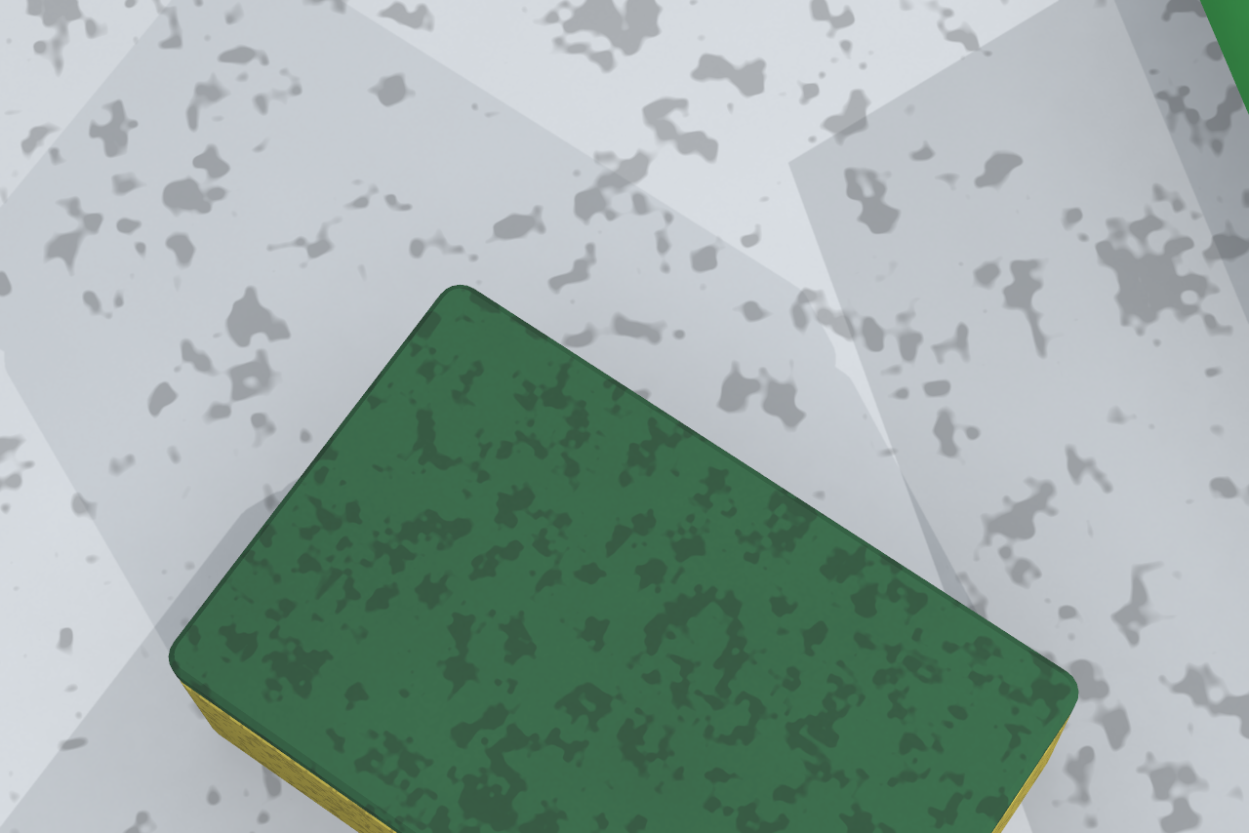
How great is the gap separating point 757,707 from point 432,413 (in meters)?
0.064

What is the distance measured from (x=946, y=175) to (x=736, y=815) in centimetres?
12.5

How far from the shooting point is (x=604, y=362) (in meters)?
0.468

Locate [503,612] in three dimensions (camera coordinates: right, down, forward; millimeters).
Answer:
(-17, 28, 415)

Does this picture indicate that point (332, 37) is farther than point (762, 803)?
Yes

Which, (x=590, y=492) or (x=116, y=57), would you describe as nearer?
(x=590, y=492)

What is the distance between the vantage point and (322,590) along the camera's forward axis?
417 mm

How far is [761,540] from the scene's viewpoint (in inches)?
16.44

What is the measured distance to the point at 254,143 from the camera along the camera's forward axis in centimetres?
48.3

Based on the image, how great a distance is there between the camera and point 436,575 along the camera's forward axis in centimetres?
41.7

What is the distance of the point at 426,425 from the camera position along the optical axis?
425mm

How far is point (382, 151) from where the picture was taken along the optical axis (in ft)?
1.581

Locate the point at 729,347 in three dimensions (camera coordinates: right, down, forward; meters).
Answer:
(0.017, -0.011, 0.469)

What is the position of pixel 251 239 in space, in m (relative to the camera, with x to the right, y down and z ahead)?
(-0.061, -0.029, 0.477)

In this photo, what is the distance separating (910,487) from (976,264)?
0.039 m

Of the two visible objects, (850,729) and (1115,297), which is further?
(1115,297)

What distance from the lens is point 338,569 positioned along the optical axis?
1.371 feet

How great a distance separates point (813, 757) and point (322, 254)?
126 millimetres

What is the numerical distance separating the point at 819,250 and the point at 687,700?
95 mm

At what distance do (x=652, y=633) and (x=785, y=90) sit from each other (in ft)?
0.367

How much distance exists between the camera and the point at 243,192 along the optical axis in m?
0.480
